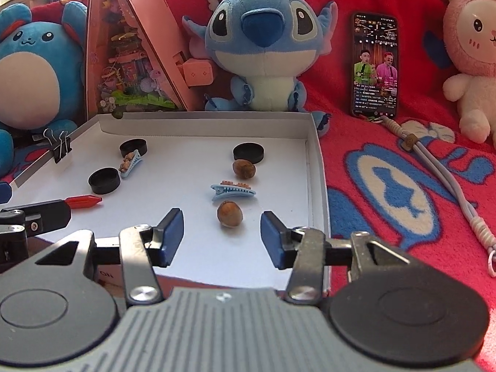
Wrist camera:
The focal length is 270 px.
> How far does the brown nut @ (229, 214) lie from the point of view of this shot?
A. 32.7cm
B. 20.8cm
B
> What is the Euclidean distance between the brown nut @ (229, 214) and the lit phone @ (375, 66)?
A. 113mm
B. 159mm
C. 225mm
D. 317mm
D
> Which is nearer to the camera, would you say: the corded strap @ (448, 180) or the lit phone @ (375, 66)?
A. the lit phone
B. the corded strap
B
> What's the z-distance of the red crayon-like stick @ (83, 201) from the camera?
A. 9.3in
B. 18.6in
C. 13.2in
A
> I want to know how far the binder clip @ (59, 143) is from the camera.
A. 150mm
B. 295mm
B
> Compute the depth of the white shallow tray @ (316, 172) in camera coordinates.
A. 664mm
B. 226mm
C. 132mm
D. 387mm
B
